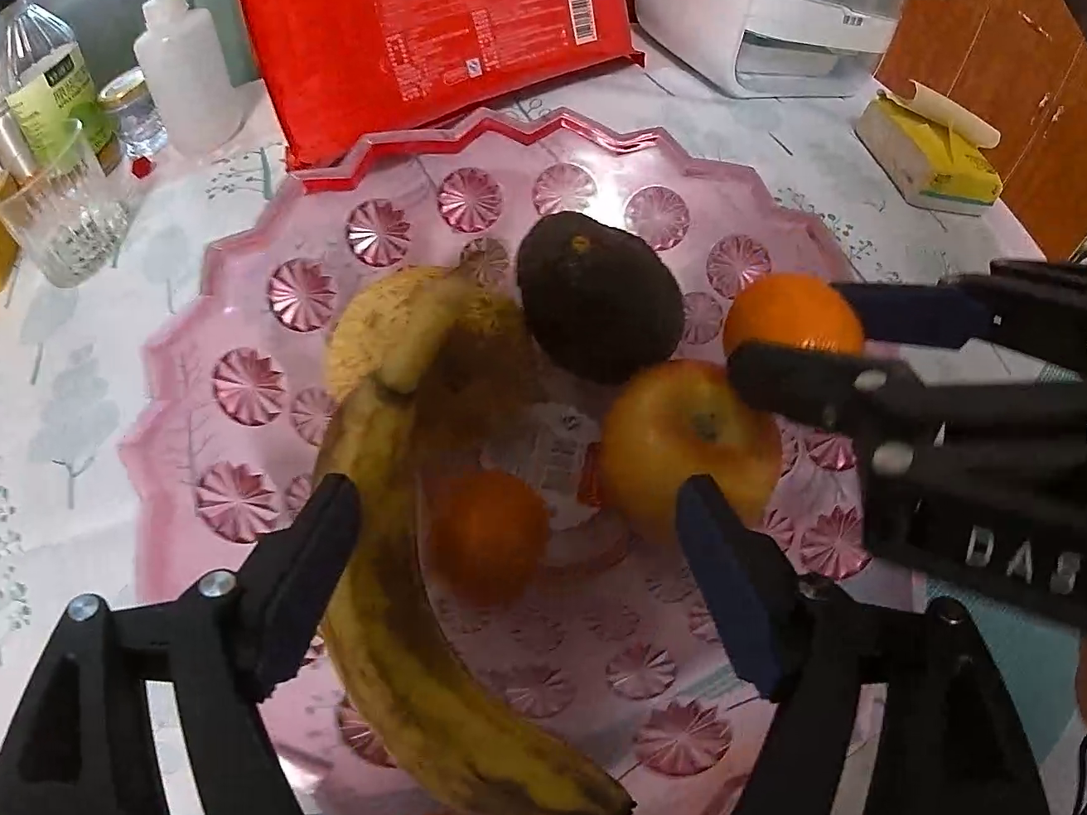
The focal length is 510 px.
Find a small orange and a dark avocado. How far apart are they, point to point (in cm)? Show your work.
Small orange: at (488, 534), depth ≈ 14.2 cm
Dark avocado: at (599, 306), depth ≈ 15.6 cm
Offset across the image ≈ 7.6 cm
Depth offset = 15.6 − 14.2 = 1.4 cm
Total distance = √(offset across the image² + depth offset²) = √(7.6² + 1.4²) = 7.7 cm
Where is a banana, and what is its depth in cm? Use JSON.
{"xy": [426, 624], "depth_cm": 11.2}
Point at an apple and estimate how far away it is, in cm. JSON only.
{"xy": [682, 434], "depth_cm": 14.4}
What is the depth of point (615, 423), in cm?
15.4
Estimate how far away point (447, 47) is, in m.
0.266
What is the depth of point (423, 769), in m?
0.086
